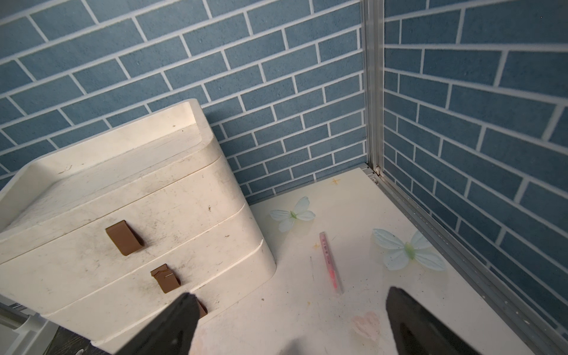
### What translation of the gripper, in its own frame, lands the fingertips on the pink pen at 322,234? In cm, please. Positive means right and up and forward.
(7, -18, 26)

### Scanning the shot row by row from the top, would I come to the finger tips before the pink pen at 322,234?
no

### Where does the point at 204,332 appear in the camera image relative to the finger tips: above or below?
below

